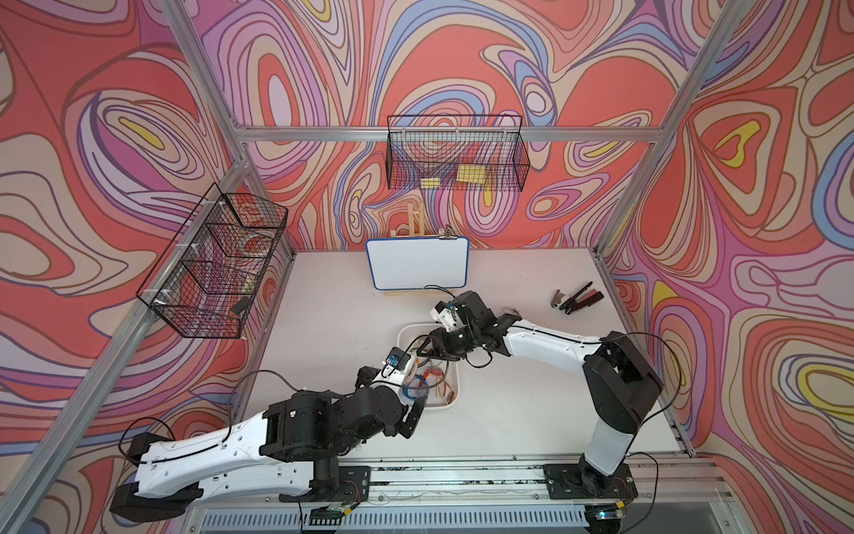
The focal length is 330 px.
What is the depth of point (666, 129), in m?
0.89
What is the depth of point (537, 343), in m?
0.59
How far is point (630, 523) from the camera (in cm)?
70.6
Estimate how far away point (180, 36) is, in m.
0.72
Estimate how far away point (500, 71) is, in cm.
82.5
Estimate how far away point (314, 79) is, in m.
0.83
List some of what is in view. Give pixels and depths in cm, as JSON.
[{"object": "black red pliers", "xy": [569, 303], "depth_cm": 103.4}, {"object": "base rail", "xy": [502, 495], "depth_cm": 74.2}, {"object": "white board blue rim", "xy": [394, 263], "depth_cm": 98.8}, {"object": "yellow sticky note", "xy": [475, 173], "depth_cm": 91.3}, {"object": "black binder clip", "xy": [448, 235], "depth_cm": 91.7}]
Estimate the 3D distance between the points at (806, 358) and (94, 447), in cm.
123.7
